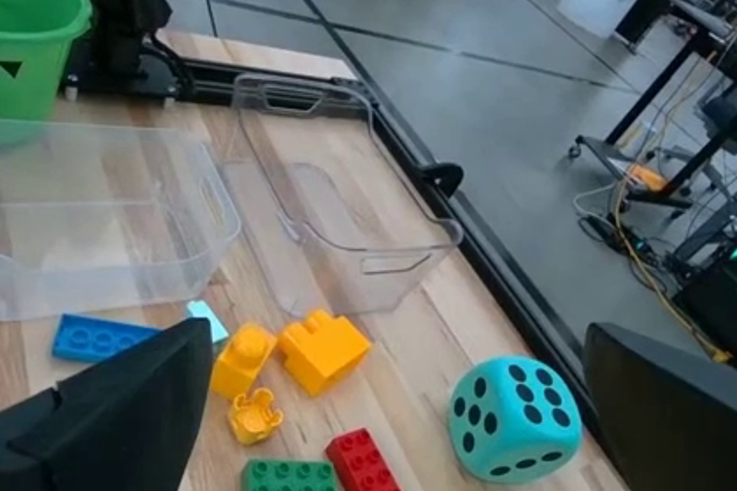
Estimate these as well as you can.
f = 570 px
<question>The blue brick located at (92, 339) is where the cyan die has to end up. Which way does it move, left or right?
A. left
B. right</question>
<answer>A</answer>
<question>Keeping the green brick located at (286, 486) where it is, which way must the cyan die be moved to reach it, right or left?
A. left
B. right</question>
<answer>A</answer>
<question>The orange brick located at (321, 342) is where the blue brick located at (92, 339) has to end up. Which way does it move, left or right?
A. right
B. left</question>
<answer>A</answer>
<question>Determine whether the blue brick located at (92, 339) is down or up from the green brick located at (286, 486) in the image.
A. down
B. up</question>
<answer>B</answer>
